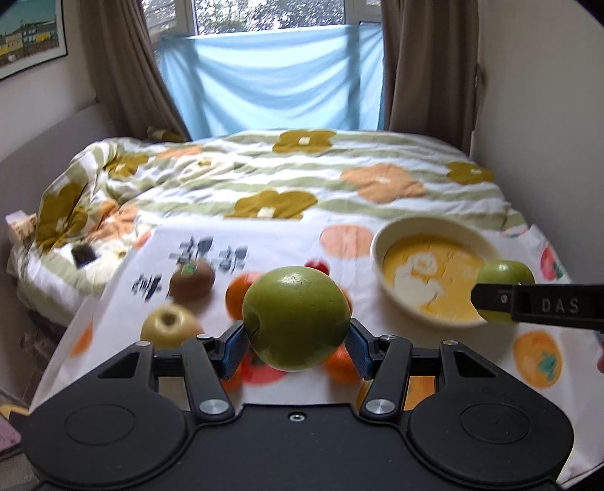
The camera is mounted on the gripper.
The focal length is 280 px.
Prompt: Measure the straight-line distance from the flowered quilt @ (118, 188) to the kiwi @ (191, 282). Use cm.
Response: Roughly 93.7 cm in a straight line.

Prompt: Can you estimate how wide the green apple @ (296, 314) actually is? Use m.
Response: Looks like 0.048 m.

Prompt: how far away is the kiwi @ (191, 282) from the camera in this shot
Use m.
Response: Approximately 0.335 m.

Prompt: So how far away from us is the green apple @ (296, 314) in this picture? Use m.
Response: Roughly 0.118 m.

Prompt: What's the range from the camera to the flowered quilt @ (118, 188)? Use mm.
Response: About 966 mm.

